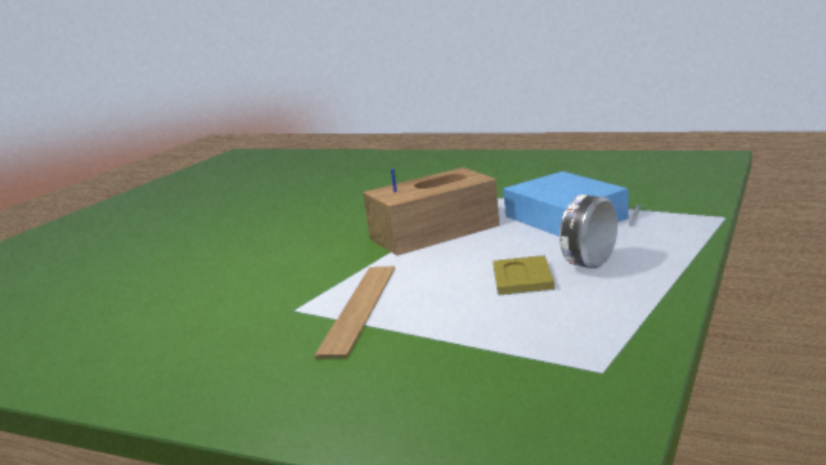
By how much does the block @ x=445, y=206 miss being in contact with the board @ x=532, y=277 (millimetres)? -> 125 mm.
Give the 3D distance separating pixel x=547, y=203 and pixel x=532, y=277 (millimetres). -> 173 mm.
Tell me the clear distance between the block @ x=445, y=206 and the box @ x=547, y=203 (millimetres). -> 26 mm.
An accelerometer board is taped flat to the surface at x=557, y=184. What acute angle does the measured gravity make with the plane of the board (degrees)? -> 90 deg.
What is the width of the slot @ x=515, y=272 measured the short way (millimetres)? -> 26 mm.
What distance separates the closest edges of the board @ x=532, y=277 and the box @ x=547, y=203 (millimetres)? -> 79 mm.
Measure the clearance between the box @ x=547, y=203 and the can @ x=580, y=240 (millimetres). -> 56 mm.
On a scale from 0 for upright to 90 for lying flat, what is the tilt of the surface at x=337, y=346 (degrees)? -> 89 deg.
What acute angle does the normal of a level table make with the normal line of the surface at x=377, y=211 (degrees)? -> 89 deg.
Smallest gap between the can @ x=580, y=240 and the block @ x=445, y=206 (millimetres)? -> 171 mm.
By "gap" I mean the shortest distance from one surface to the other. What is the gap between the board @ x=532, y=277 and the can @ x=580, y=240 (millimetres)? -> 21 mm.
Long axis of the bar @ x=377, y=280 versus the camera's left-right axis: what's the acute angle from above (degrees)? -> 79 deg.
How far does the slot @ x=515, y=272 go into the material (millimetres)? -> 3 mm.
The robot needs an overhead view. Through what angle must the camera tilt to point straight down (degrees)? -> 71 deg.
